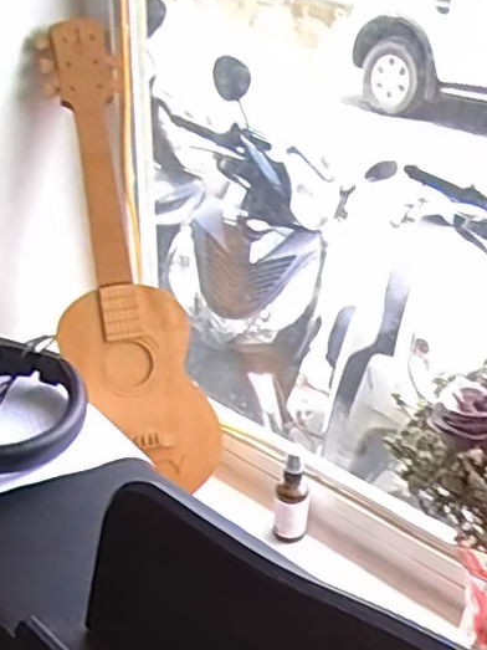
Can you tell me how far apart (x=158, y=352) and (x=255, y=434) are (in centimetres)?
17.8

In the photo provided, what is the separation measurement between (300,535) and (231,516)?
0.09 meters

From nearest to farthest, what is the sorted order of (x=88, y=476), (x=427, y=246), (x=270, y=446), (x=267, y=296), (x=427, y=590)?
(x=88, y=476) < (x=427, y=590) < (x=270, y=446) < (x=267, y=296) < (x=427, y=246)

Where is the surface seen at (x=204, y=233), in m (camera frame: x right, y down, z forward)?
(-0.093, -0.216, 1.743)

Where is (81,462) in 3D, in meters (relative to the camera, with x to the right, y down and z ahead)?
(-0.153, 0.131, 0.675)

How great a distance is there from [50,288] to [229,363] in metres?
0.81

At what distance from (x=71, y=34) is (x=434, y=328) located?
86.7 centimetres

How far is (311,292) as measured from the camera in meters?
1.79

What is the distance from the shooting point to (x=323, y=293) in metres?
2.60

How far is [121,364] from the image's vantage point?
807 millimetres

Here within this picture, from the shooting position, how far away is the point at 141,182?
942 mm

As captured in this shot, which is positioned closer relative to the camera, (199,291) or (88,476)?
(88,476)

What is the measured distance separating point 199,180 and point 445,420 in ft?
7.01

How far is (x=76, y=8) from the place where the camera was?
0.83 meters

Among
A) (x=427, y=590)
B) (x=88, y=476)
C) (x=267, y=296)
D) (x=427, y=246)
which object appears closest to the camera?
(x=88, y=476)

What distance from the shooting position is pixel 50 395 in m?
0.77

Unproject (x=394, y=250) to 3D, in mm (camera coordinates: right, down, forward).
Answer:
(511, -249, 2471)

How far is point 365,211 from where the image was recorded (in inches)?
96.98

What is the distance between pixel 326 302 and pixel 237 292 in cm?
93.9

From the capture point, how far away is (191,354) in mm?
1753

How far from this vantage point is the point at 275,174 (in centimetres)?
179.5

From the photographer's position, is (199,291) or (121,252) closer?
(121,252)

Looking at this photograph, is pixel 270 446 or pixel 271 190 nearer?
pixel 270 446
